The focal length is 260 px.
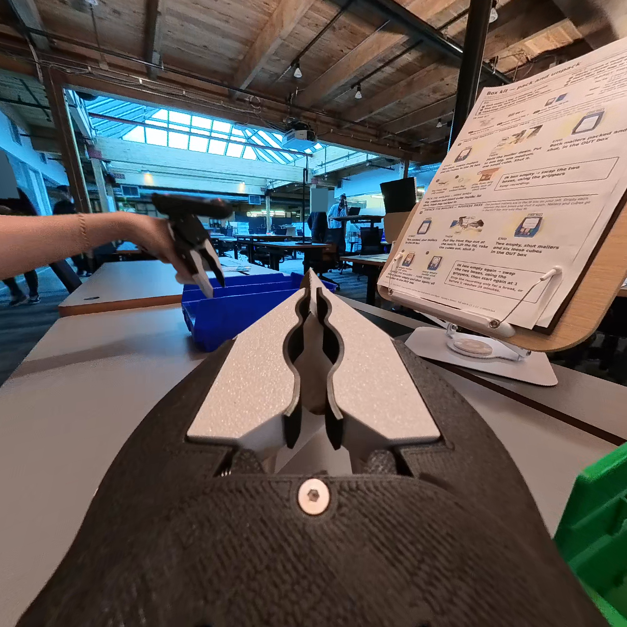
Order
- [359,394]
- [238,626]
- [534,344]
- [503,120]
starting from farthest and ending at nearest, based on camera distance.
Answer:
1. [503,120]
2. [534,344]
3. [359,394]
4. [238,626]

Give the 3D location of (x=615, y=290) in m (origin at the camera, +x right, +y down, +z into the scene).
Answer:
(0.309, -0.024, 0.269)

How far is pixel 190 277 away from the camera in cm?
48.8

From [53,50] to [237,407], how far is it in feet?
19.945

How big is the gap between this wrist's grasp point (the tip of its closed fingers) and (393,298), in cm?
37.5

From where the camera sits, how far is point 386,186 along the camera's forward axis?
1944mm

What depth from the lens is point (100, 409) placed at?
321mm

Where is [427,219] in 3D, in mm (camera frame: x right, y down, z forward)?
(218, -180, 504)

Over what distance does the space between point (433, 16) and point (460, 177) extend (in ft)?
13.247

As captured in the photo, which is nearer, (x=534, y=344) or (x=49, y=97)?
(x=534, y=344)

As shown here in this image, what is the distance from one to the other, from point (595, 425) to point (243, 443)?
432mm

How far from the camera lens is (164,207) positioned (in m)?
0.437

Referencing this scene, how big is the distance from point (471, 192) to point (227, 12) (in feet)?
15.092

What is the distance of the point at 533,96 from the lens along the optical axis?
1.435 feet

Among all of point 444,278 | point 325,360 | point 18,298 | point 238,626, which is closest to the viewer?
point 238,626

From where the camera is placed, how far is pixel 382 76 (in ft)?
14.549

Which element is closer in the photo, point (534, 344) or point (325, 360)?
point (325, 360)

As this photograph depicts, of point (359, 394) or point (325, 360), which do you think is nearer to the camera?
point (359, 394)

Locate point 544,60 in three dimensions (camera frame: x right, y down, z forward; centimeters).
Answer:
(341.7, -374.1, 389.6)

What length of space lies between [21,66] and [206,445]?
608.5 cm

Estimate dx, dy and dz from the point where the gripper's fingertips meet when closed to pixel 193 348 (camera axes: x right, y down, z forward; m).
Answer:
(-0.225, 0.081, 0.339)

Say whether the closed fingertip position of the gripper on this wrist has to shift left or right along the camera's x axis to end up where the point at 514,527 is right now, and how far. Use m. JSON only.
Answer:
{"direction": "right", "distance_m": 0.038}

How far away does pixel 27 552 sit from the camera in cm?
17.9

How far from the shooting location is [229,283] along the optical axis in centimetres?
65.7

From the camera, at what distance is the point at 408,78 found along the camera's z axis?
175.92 inches

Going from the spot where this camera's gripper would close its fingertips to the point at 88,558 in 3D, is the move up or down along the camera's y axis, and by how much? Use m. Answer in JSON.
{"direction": "down", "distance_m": 0.056}

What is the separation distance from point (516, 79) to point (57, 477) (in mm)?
6476
